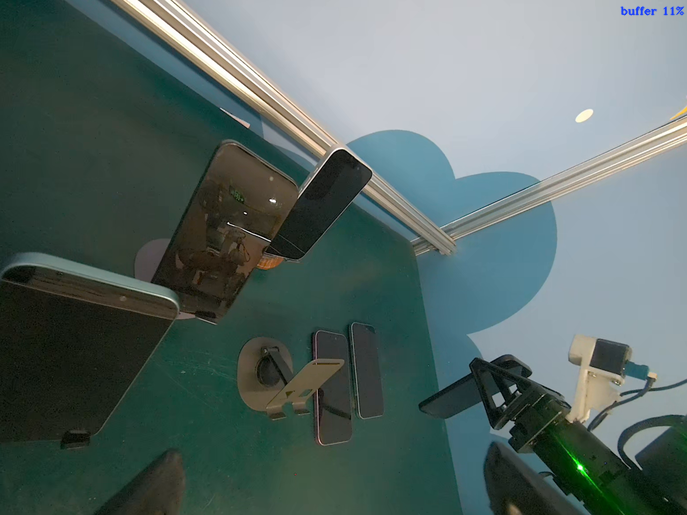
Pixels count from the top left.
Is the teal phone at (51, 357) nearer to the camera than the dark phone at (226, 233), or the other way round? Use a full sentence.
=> Of the dark phone at (226, 233) and the teal phone at (51, 357), the camera is closer to the teal phone.
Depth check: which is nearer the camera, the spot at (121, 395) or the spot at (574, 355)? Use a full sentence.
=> Of the spot at (121, 395) and the spot at (574, 355), nearest the camera position is the spot at (121, 395).
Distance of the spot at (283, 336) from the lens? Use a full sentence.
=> Seen from the camera, the spot at (283, 336) lies at a depth of 38.9 cm.
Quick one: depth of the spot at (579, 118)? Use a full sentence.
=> From the viewpoint of this photo, the spot at (579, 118) is 55.4 cm away.
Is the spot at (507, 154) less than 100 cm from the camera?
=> yes
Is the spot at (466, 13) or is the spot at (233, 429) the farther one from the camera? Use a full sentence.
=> Of the spot at (466, 13) and the spot at (233, 429), the more remote from the camera is the spot at (466, 13).
